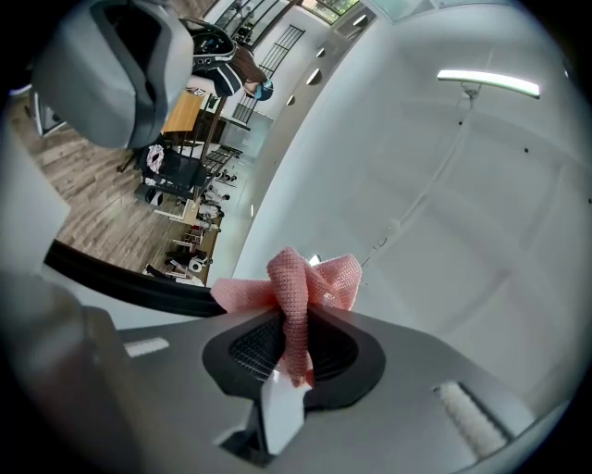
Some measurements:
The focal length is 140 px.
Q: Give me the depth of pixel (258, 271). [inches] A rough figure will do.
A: Somewhere near 159 in.
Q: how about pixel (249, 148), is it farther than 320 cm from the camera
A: Yep
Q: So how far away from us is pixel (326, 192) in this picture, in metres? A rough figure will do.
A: That's 2.64 m.
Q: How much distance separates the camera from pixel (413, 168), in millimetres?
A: Looks like 1623 mm.
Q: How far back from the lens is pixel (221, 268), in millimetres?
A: Approximately 5697 mm.
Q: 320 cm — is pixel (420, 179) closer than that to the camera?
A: Yep
